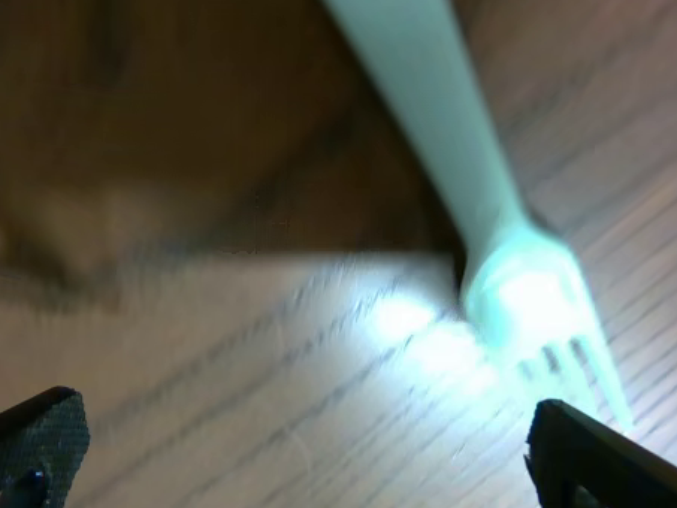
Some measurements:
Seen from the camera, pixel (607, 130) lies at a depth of 101 mm.
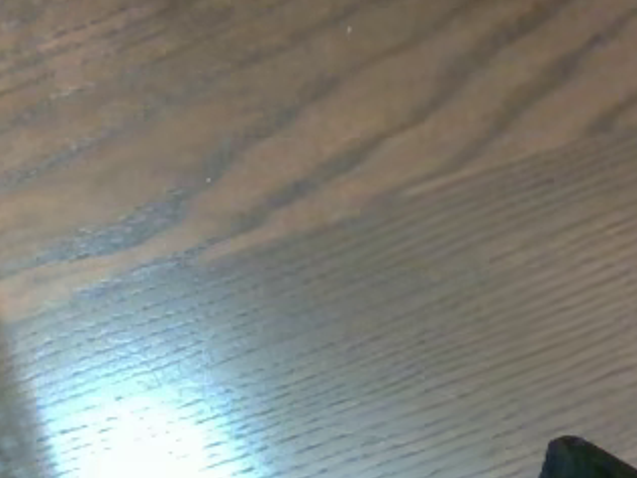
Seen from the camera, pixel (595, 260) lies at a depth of 251 mm.
